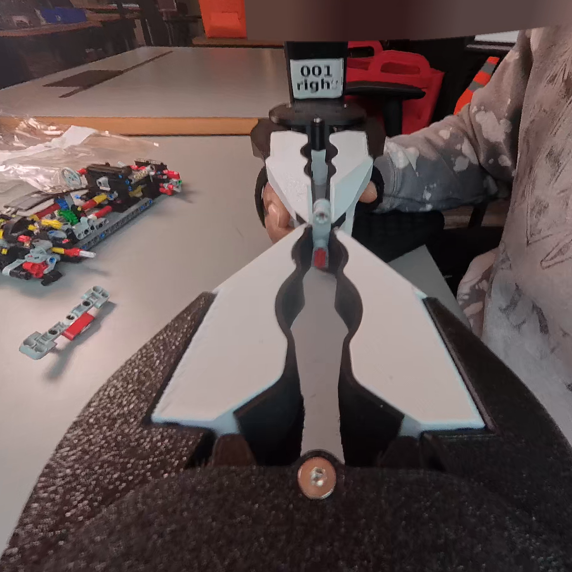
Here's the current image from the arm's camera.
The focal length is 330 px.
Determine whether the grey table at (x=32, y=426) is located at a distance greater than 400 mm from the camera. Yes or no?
No
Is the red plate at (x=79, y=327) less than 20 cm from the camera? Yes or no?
No
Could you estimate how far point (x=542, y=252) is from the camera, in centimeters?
About 19.4 cm
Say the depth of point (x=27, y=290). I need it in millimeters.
About 326 mm
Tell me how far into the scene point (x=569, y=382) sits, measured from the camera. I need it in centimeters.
About 16.8 cm
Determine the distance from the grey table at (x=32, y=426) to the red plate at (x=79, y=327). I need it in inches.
About 2.9 in
